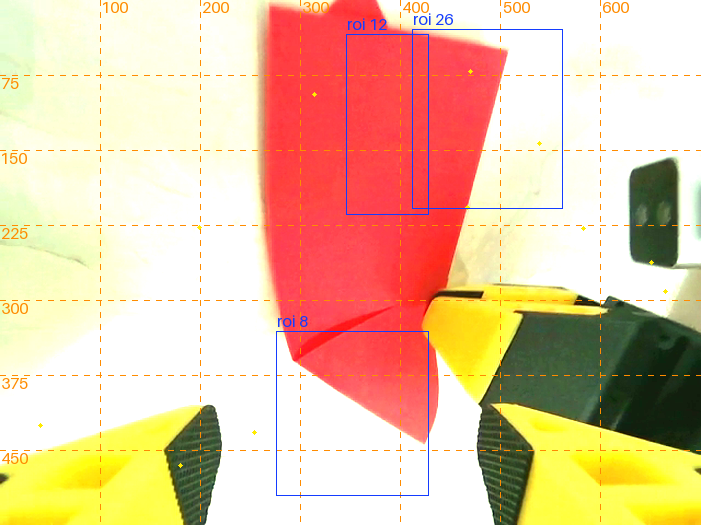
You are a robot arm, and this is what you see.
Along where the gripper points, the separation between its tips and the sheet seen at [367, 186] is 2.8 inches.
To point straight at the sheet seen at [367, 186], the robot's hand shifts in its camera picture up.
